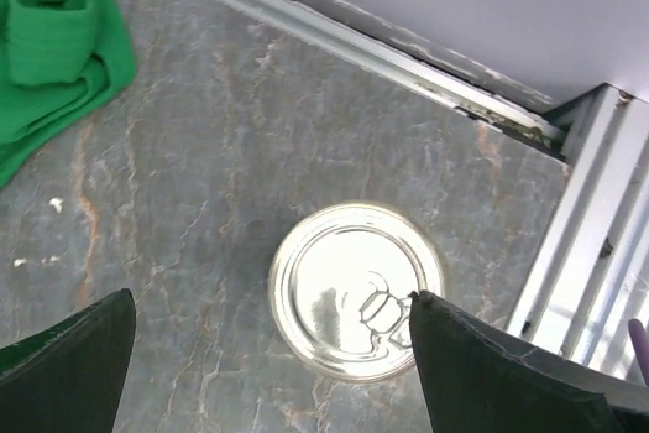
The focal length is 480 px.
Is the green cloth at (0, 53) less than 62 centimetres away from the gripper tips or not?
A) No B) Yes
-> B
